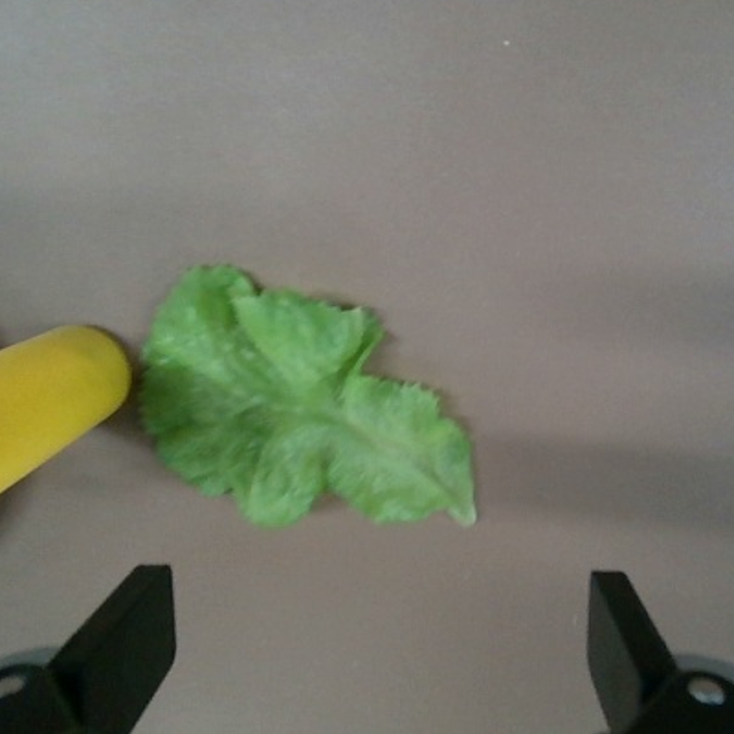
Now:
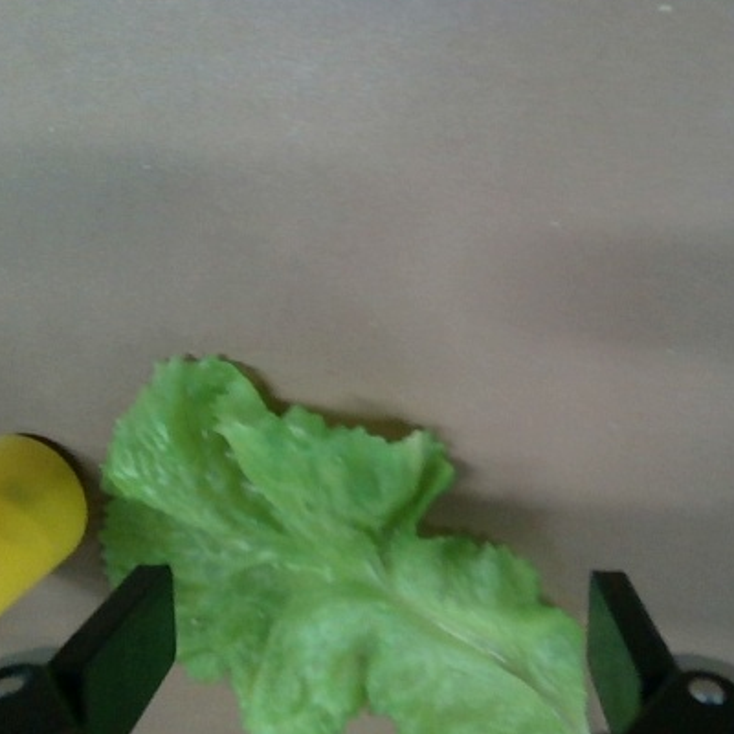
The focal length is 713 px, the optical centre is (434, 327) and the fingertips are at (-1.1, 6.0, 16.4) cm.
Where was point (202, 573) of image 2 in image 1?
[213, 415]
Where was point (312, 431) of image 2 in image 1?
[293, 302]
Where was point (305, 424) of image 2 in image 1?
[289, 298]
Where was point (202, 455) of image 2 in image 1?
[217, 330]
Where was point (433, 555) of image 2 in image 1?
[371, 392]
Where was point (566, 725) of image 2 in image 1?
[459, 507]
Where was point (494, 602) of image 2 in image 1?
[410, 425]
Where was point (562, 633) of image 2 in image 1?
[456, 447]
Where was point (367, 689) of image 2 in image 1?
[328, 478]
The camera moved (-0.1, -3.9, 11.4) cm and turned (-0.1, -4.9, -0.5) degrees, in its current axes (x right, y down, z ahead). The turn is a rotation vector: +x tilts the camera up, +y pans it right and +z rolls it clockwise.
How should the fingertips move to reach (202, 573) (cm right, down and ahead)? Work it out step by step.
In image 1: (213, 415)
Lens distortion: small
Without the rotation = (213, 415) rotated by (0.1, 4.9, 0.5) degrees = (278, 410)
Shift in y = 410 - 573 = -163 px
Pixels from centre = 410 - 327 = 83 px
Depth = (focal length * move down - pixels from centre * move ahead) / shift = (713 * (-3.9) - 83 * 11.4) / (-163) = (-2780.7 - 946.2) / (-163) = -3726.9 / (-163) = 22.9 cm
Right of the camera = (x - centre x) * depth / focal length = (202 - 434) * 22.9 / 713 = -7.5 cm
Down from the camera = (y - centre y) * depth / focal length = (573 - 327) * 22.9 / 713 = 7.9 cm
From the fingertips = (right, down, depth) - fingertips = (-7.5, 7.9, 22.9) - (-1.1, 6.0, 16.4) = (-6.4, 1.9, 6.5) cm
Between the fingers? no
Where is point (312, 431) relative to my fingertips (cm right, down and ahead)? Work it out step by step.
In image 1: (293, 302)
Lens distortion: small
Without the rotation = (293, 302) rotated by (0.1, 4.9, 0.5) degrees = (356, 300)
Shift in y = 300 - 431 = -131 px
Pixels from centre = 300 - 327 = -27 px
Depth = (focal length * move down - pixels from centre * move ahead) / shift = (713 * (-3.9) - (-27) * 11.4) / (-131) = (-2780.7 - (-307.8)) / (-131) = -2472.9 / (-131) = 18.9 cm
Right of the camera = (x - centre x) * depth / focal length = (312 - 434) * 18.9 / 713 = -3.2 cm
Down from the camera = (y - centre y) * depth / focal length = (431 - 327) * 18.9 / 713 = 2.8 cm
From the fingertips = (right, down, depth) - fingertips = (-3.2, 2.8, 18.9) - (-1.1, 6.0, 16.4) = (-2.1, -3.2, 2.5) cm
Between the fingers? no
